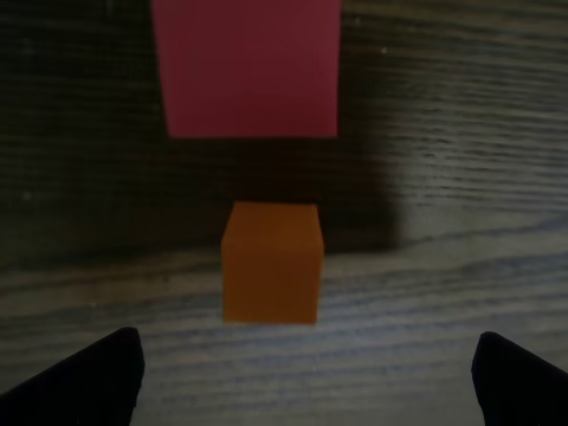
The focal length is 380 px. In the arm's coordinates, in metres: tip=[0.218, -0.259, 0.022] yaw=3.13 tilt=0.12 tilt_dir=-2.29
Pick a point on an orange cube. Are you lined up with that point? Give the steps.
Orange cube: pixel (272, 262)
Where the gripper would land: (302, 333)
Gap right in the image ≈ -0.008 m
Gap up in the image ≈ 0.023 m
Image right, in the arm's axes = (cos(yaw), sin(yaw)) = (cos(3.13), sin(3.13)) = (-1.000, 0.012)
Image up, in the arm's axes = (-sin(yaw), cos(yaw)) = (-0.012, -1.000)
Move = gap right * image right + gap up * image up = -0.008 * (-1.000, 0.012) + 0.023 * (-0.012, -1.000) = (0.008, -0.023) m
New position = tip + move = (0.218, -0.259) + (0.008, -0.023) = (0.226, -0.282) m
Length of the move = sqrt(0.008^2 + (-0.023)^2) = 0.024 m
Lined up (within 0.02 m)? 0.024 >= 0.02, so no
